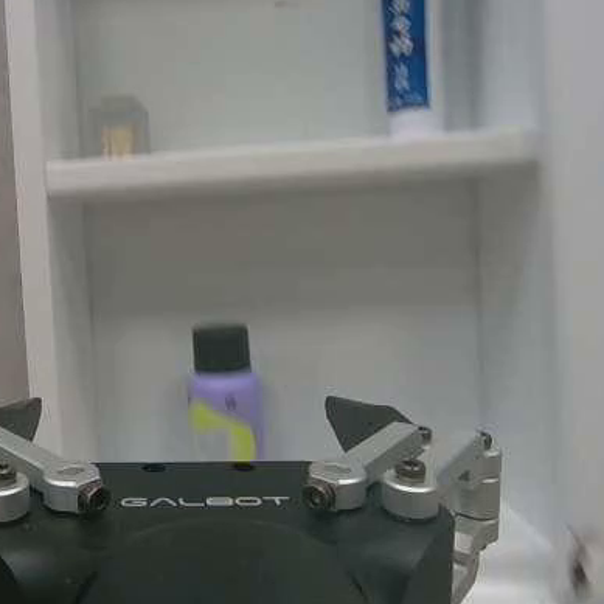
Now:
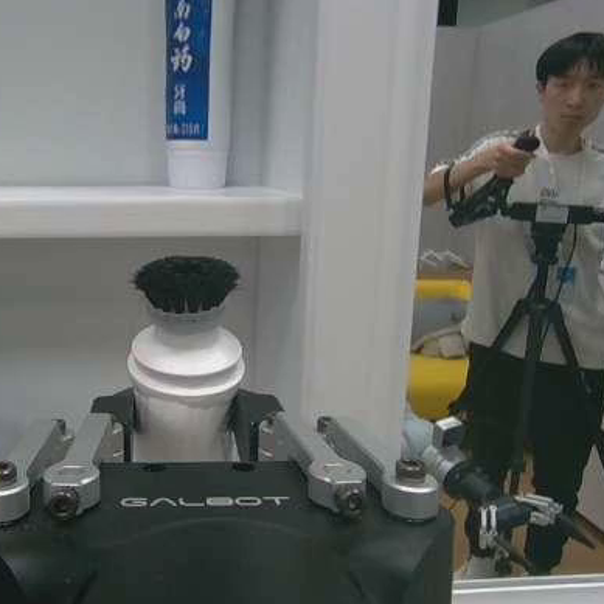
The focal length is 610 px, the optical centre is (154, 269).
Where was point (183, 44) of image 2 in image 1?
[402, 32]
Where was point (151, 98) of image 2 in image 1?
[370, 83]
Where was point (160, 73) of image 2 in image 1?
[379, 60]
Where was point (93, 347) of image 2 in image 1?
[325, 304]
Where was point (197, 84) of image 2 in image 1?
[416, 63]
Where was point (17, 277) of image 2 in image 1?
[257, 244]
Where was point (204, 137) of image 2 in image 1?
[425, 104]
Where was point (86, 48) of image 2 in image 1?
[312, 50]
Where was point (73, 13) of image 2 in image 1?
[301, 23]
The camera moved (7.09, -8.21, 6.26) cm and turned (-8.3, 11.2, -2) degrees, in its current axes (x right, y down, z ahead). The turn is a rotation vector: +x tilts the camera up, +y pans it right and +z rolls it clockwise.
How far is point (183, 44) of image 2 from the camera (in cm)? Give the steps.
In image 1: (402, 32)
Lens distortion: small
With the camera's turn undone = (402, 32) rotated by (8.3, -11.2, 2) degrees = (293, -51)
Shift in x = 293 - 183 = 110 px
Pixels from centre = 293 - 154 = 139 px
Depth = (focal length * move right - pixels from centre * move ahead) / shift = (610 * 7.09 - 139 * 6.26) / 110 = (4324.9 - 870.14) / 110 = 3454.76 / 110 = 31.4 cm
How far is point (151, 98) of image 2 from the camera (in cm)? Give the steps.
In image 1: (370, 83)
Lens distortion: small
With the camera's turn undone = (370, 83) rotated by (8.3, -11.2, 2) degrees = (259, -1)
Shift in x = 259 - 151 = 108 px
Pixels from centre = 259 - 154 = 105 px
Depth = (focal length * move right - pixels from centre * move ahead) / shift = (610 * 7.09 - 105 * 6.26) / 108 = (4324.9 - 657.3) / 108 = 3667.6 / 108 = 34.0 cm
